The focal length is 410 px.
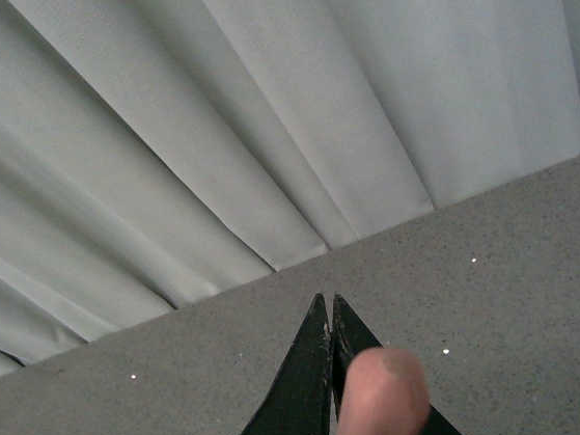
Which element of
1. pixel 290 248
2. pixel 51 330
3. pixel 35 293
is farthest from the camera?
pixel 51 330

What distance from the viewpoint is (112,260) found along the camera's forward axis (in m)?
0.579

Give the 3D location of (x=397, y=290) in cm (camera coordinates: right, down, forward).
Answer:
(11.6, 7.8, 44.6)

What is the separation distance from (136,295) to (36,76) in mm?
346

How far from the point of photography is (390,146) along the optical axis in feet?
1.397

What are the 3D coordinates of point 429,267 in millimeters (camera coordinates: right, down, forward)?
(148, 53, 443)

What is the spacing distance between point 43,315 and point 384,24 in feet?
2.199

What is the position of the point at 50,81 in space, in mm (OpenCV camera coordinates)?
(-220, -125, 371)

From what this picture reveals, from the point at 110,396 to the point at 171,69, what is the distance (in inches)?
18.23

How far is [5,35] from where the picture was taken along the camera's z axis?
340 millimetres

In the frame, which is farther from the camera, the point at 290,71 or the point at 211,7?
the point at 290,71

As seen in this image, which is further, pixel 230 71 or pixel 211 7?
pixel 230 71

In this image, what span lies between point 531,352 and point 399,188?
203mm

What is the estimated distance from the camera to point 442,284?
42.2 cm

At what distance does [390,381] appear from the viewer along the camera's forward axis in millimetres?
69

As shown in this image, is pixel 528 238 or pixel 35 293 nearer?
pixel 528 238

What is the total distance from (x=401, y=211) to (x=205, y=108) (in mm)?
250

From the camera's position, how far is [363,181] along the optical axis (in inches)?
17.63

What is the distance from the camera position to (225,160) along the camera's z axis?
422 millimetres

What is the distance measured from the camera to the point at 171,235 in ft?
1.658

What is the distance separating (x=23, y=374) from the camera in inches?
28.82

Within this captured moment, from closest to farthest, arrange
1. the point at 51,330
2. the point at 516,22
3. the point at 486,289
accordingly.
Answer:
the point at 516,22 < the point at 486,289 < the point at 51,330

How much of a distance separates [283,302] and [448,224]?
21.6 centimetres
